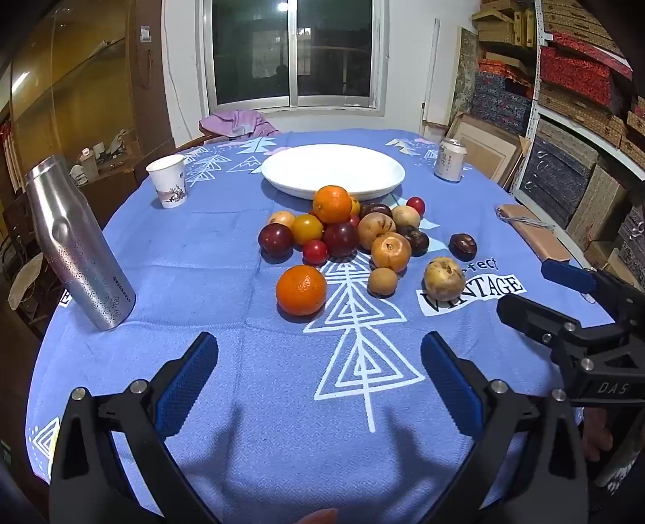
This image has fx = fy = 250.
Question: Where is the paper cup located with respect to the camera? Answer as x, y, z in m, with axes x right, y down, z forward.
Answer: (-0.256, -0.158, 0.338)

